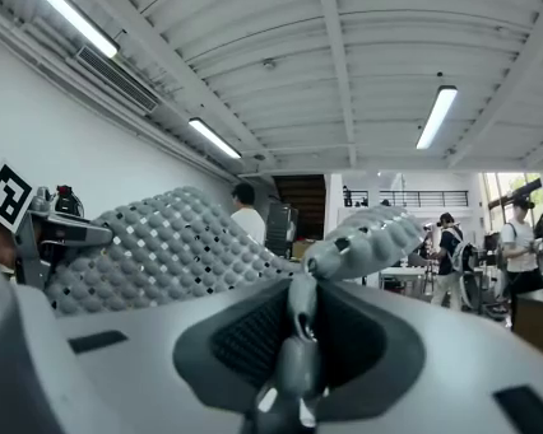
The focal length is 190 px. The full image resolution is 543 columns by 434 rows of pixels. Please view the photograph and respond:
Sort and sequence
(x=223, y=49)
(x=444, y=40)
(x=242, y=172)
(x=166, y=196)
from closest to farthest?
(x=166, y=196) < (x=444, y=40) < (x=223, y=49) < (x=242, y=172)

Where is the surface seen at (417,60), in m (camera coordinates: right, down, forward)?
(1.301, -1.405, 1.074)

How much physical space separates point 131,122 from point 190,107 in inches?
35.04

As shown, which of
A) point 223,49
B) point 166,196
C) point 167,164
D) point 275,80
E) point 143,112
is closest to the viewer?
point 166,196

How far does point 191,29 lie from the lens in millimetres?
1252

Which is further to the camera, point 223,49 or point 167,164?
point 167,164

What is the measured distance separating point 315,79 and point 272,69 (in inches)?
18.84

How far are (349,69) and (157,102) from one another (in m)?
2.454

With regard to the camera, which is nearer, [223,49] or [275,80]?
[223,49]

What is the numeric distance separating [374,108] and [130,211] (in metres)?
2.558

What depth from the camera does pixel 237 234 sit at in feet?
1.409

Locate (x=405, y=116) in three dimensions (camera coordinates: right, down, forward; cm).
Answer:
(171.7, -126.3, 187.8)

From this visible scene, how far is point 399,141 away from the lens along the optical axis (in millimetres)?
2498

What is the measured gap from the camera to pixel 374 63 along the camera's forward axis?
127.7 cm

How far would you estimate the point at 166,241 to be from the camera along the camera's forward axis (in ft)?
1.090

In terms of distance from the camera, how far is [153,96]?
6.840 ft

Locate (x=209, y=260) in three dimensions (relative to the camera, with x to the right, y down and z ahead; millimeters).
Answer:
(-117, 83, 371)

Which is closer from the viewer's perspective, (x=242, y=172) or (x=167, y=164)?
(x=167, y=164)

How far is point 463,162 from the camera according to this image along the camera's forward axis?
2.365 metres

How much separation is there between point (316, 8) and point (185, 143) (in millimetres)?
3408

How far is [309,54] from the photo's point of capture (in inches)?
53.91

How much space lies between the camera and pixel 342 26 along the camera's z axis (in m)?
1.006

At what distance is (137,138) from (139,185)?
78.5cm
